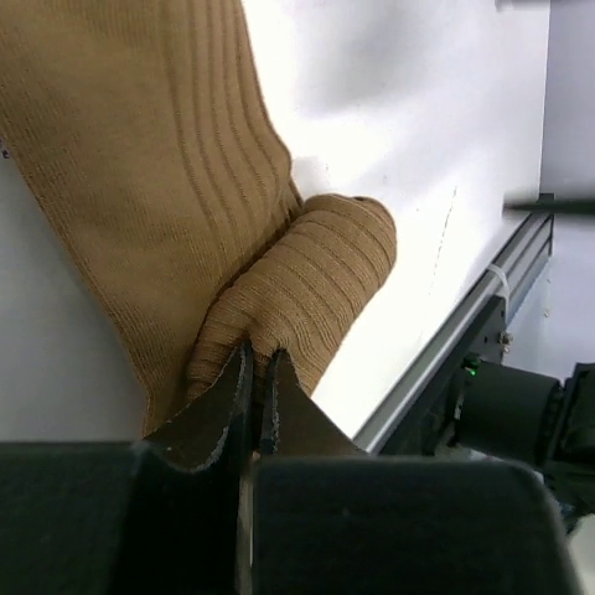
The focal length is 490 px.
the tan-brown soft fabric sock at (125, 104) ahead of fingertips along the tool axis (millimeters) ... 28
